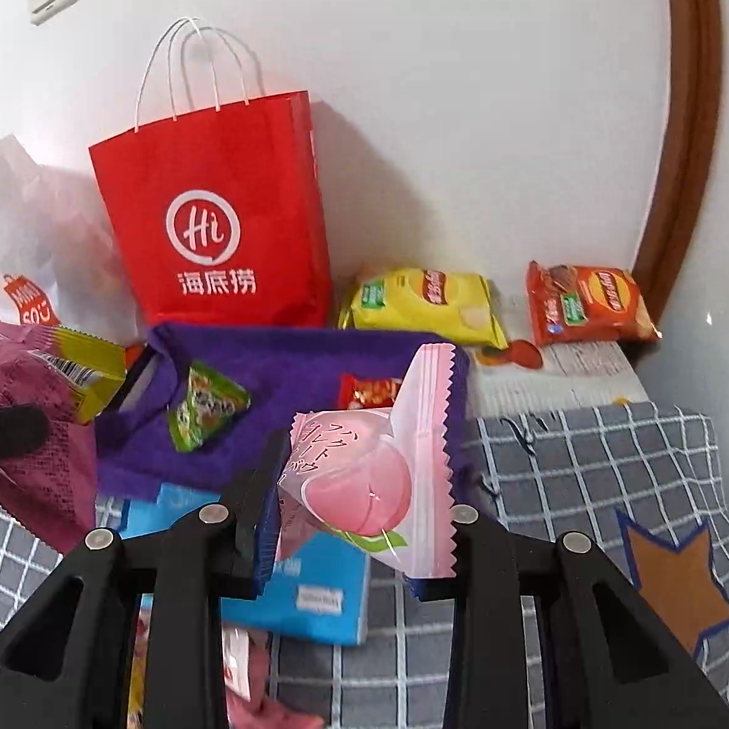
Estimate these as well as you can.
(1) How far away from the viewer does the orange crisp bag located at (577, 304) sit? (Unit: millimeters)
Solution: Approximately 406 mm
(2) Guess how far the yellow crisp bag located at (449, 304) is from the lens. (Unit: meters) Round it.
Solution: Approximately 0.42 m
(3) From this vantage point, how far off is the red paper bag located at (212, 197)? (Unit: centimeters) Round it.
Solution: Approximately 34 cm
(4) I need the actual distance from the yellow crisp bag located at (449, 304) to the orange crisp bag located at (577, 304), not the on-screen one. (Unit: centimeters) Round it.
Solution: Approximately 17 cm
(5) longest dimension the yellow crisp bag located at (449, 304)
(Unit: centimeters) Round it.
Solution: Approximately 16 cm
